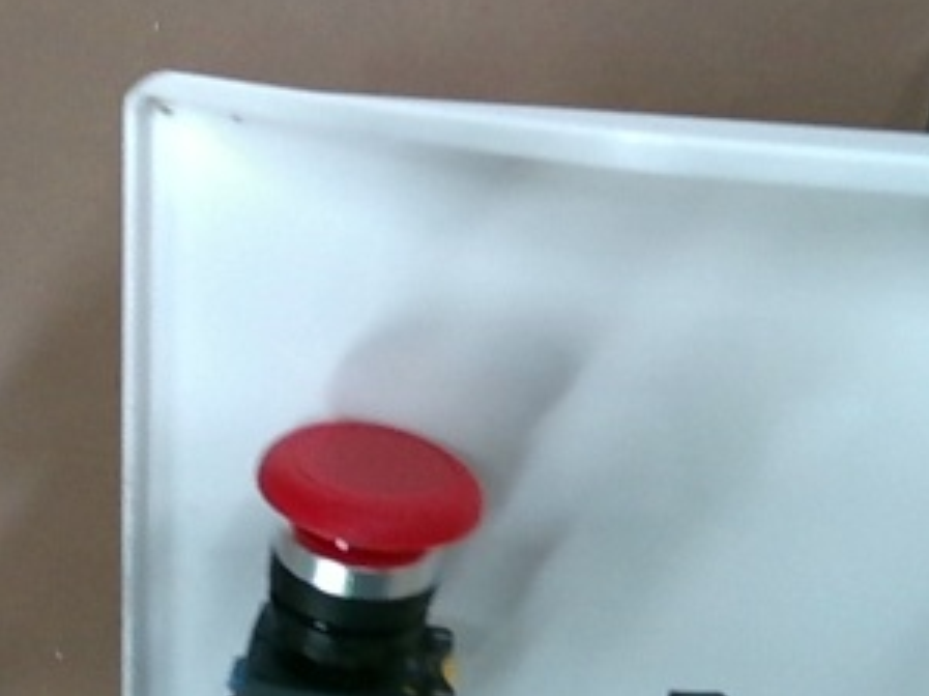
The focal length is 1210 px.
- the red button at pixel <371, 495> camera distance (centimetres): 21.0
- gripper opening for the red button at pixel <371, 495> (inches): 1.1
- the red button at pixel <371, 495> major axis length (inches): 1.5
